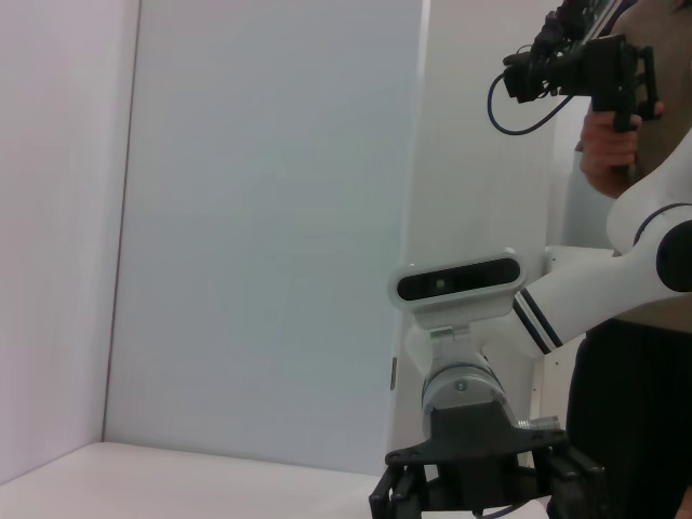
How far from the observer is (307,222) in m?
0.876

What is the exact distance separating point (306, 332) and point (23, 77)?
449 mm

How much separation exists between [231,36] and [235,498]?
0.586 meters

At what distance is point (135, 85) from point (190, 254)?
24.2 centimetres

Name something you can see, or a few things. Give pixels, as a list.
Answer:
- person [638,324]

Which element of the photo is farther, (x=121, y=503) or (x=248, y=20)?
(x=248, y=20)

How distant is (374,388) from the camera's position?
87.8 cm

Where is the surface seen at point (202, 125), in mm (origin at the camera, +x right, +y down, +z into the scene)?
(-183, -184, 889)

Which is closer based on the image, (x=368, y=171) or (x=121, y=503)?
(x=121, y=503)

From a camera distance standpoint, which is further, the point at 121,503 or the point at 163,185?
the point at 163,185

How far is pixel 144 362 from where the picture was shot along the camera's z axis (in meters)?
0.901

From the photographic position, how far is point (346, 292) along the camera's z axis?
0.878 meters

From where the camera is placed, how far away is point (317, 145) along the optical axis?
0.869 m

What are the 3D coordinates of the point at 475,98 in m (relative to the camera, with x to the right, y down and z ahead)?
(0.293, -0.352, 1.423)

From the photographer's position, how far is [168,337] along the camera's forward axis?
2.949 feet

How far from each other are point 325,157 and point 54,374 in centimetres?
42.6

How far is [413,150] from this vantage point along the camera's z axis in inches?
33.73

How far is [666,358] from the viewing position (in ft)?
3.064
